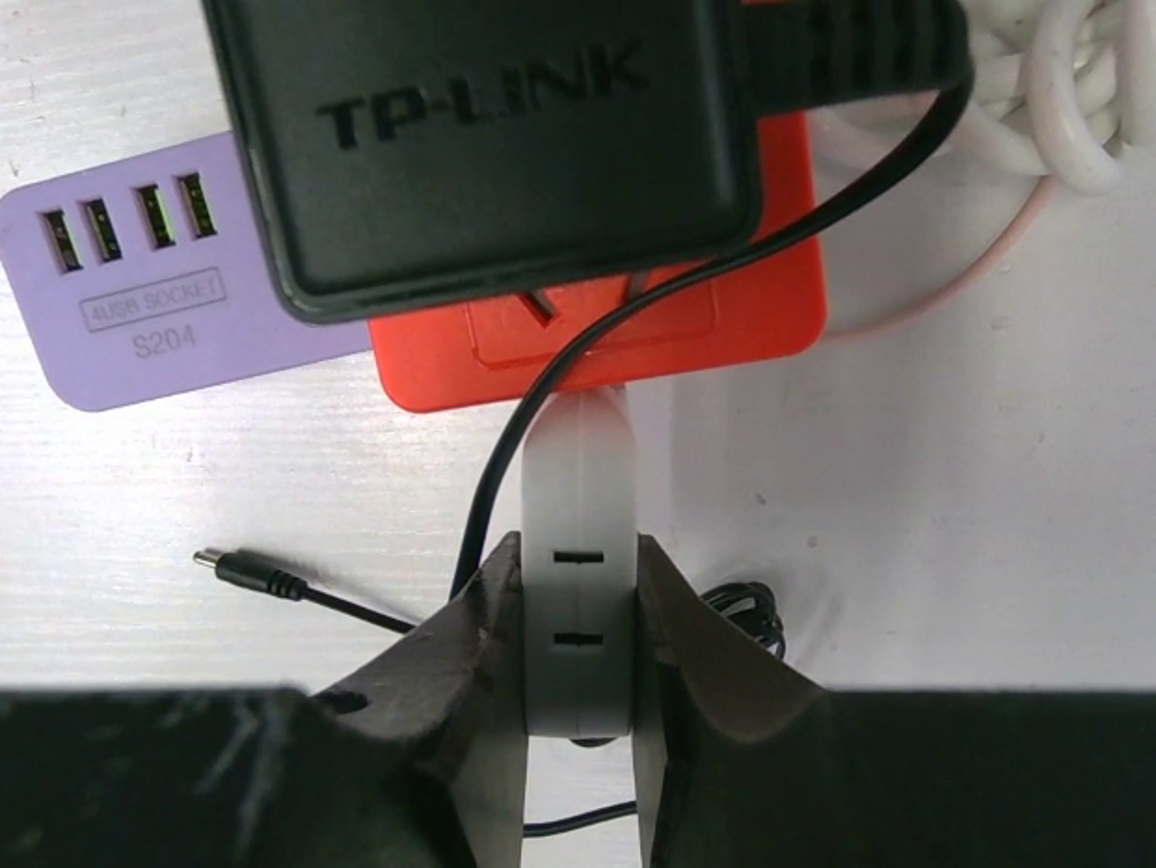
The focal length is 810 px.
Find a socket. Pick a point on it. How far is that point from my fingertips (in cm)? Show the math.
Where the fingertips would meet: pixel (582, 550), depth ~ 14.9 cm
Socket: pixel (131, 246), depth ~ 16.5 cm
Ahead = object depth - fingertip depth = 16.5 - 14.9 = 1.6 cm
Right of the fingertips ~ -9.4 cm
Down from the fingertips ~ -6.1 cm
Total distance = sqrt(ahead**2 + right**2 + down**2) = sqrt(1.6**2 + (-9.4)**2 + (-6.1)**2) = 11.3 cm
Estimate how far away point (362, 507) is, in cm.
21.4
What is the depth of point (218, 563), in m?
0.22
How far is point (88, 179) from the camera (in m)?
0.16
